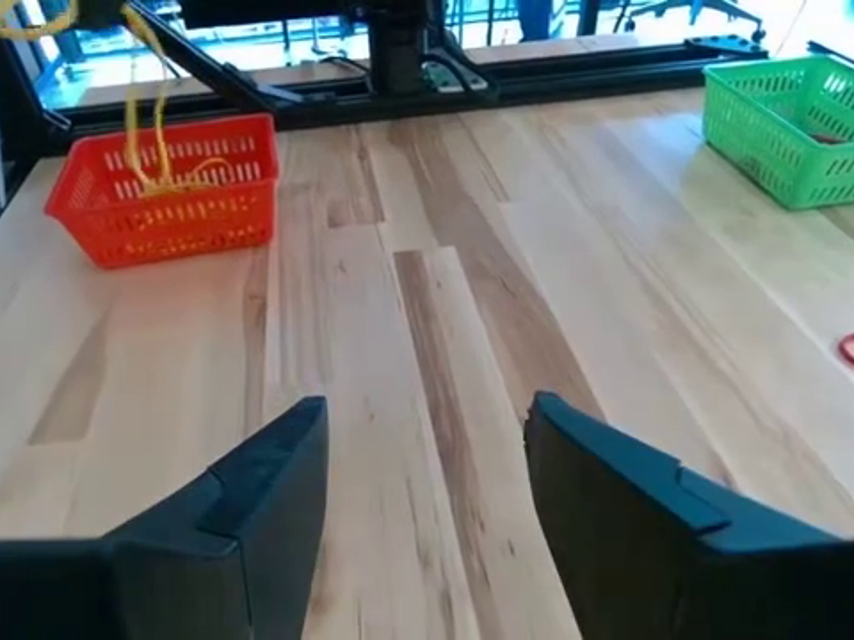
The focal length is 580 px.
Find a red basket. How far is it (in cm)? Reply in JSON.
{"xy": [132, 230], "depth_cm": 38.8}
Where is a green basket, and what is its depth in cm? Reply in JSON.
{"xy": [785, 160], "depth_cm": 40.6}
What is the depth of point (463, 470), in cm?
27.6
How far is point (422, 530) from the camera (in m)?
0.25
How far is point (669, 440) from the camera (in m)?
0.28
